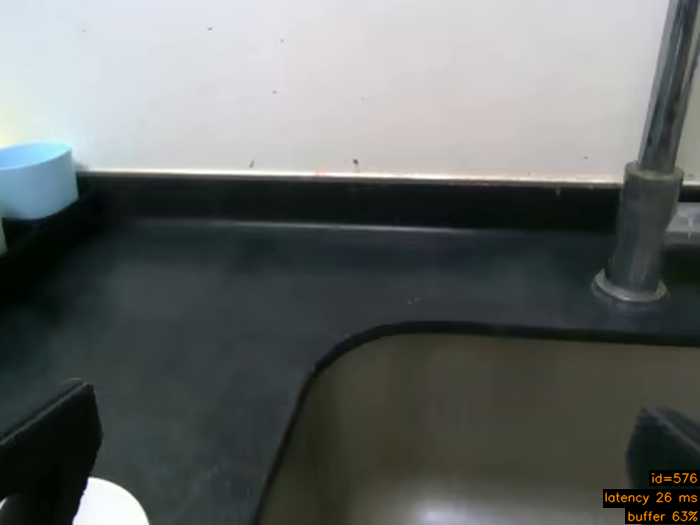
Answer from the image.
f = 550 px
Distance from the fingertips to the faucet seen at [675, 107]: 32.7 cm.
